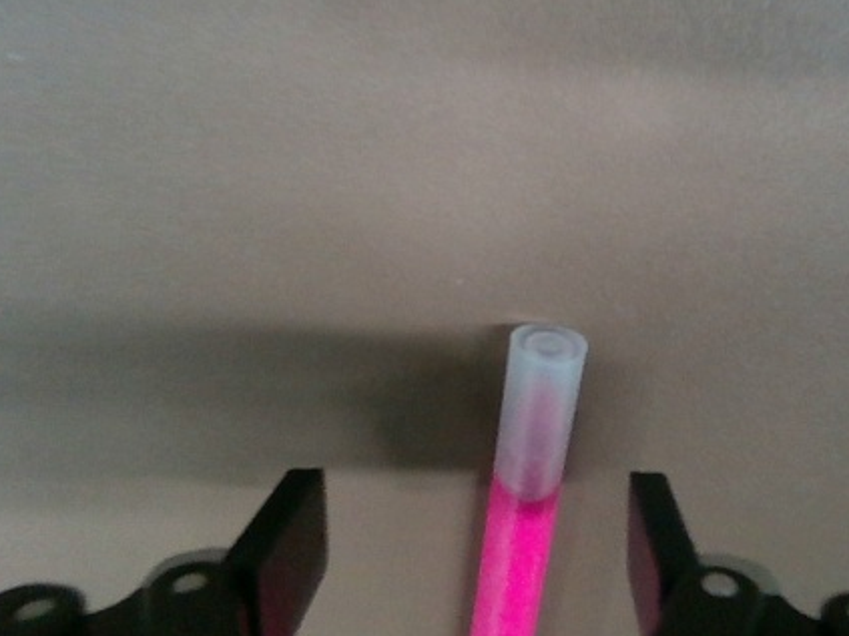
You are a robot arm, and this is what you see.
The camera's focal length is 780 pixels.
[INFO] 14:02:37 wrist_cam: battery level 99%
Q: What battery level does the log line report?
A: The log line reports a battery level of 99%.
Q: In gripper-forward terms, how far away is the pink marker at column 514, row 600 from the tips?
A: approximately 1.4 centimeters
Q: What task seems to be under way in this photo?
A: Picking up a pink tube-shaped object
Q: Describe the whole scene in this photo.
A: A bright pink, pen-like tube with a translucent whitish end lies on a plain greyish-beige surface. Two black gripper fingers come in from the bottom of the view, one on each side of it. A soft, dark shadow stretches off to the left.
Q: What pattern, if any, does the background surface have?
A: None, it looks plain
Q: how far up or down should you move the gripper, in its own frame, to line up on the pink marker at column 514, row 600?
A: down: 2.2 centimeters
